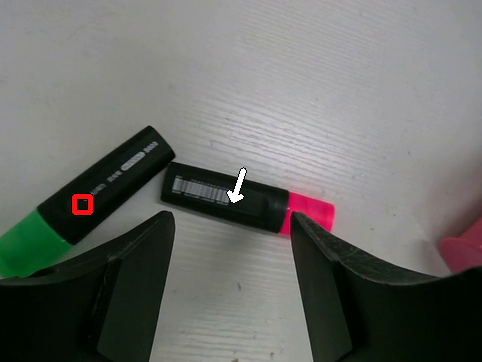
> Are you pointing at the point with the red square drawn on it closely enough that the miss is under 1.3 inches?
no
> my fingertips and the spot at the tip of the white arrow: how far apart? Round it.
1 inch
